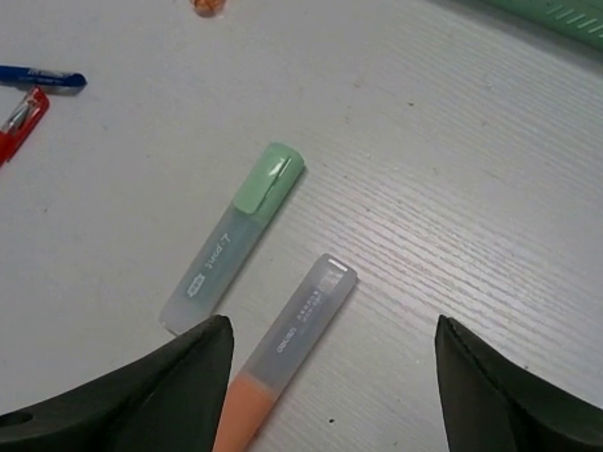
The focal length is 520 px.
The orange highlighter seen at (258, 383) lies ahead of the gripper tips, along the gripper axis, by 0.036 metres.
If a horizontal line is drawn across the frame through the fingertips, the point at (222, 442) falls below it.
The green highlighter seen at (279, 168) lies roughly 0.155 metres from the fingertips.
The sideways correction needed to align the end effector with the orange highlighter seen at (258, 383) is 0.041 metres left.
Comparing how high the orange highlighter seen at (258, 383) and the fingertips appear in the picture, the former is lower.
